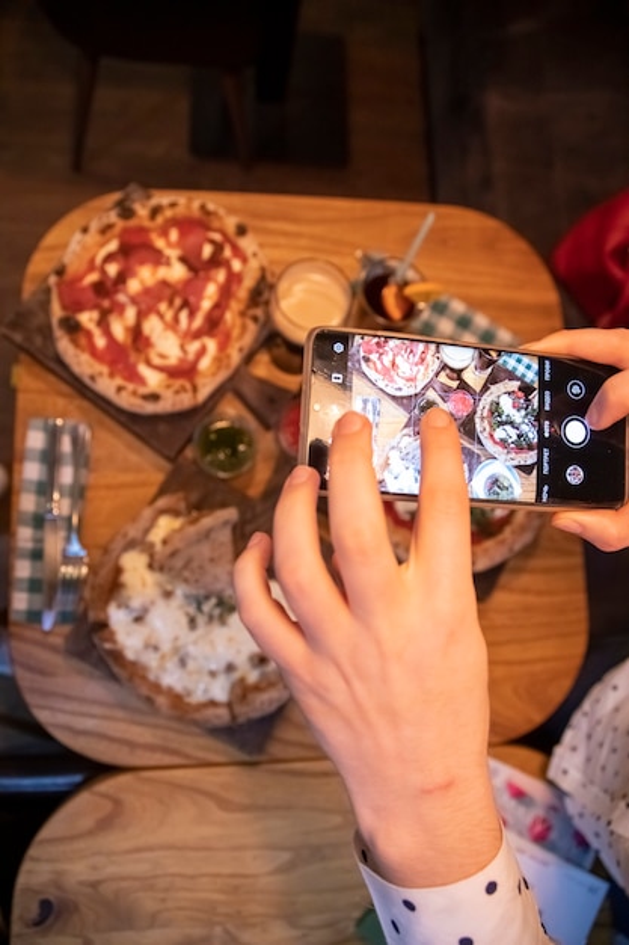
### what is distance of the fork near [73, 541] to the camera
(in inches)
53.2 inches

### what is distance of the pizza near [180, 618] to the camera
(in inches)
53.1 inches

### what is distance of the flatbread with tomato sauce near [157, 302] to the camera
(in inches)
56.8 inches

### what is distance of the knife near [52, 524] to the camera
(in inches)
53.1 inches

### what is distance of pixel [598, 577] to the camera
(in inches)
64.2 inches

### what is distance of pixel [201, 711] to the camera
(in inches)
51.7 inches

